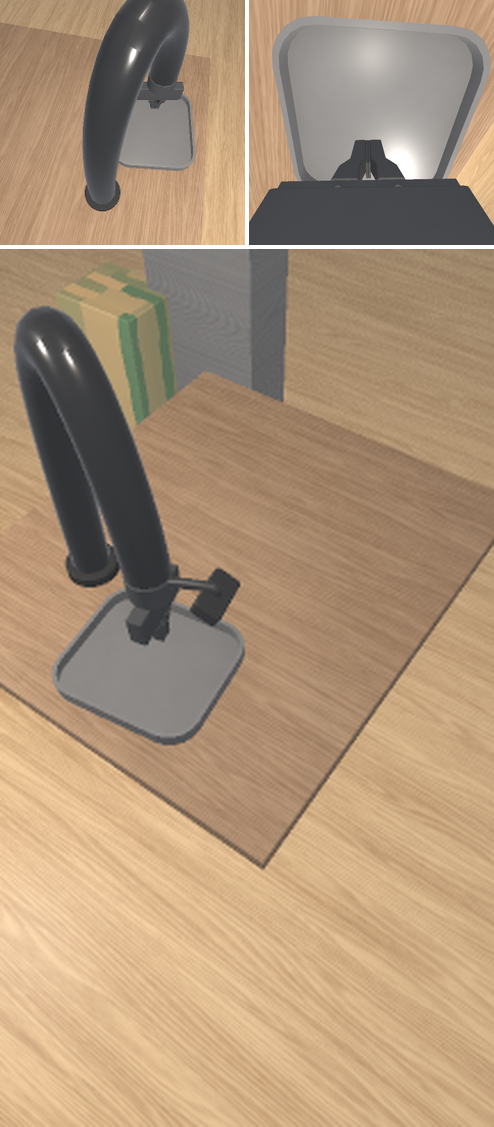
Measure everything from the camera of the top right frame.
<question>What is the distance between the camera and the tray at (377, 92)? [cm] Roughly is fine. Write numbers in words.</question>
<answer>Twenty centimetres</answer>
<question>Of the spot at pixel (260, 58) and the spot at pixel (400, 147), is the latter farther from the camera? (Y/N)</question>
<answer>Y</answer>
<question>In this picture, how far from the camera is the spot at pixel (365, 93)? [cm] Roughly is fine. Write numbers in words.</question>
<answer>Twenty centimetres</answer>
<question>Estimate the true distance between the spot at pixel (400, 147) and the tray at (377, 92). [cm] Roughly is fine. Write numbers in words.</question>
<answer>Nine centimetres</answer>
